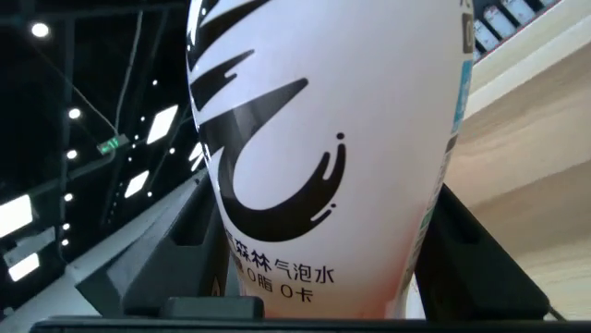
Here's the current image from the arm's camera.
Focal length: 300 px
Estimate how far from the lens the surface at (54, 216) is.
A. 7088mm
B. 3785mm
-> B
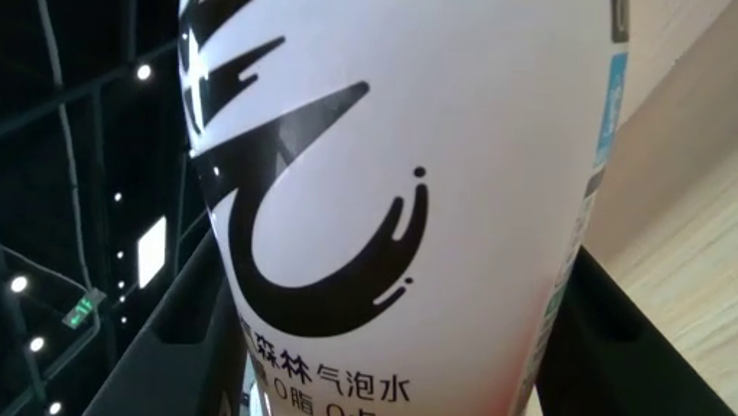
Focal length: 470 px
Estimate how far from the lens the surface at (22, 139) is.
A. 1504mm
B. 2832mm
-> B
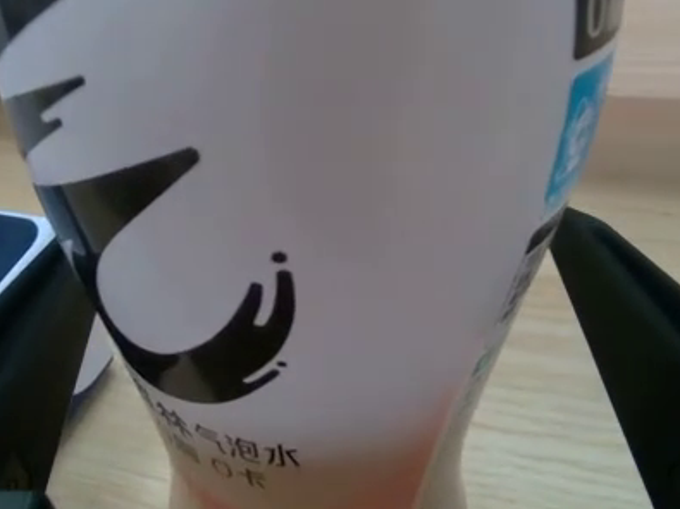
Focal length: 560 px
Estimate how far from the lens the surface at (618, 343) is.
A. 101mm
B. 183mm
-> A
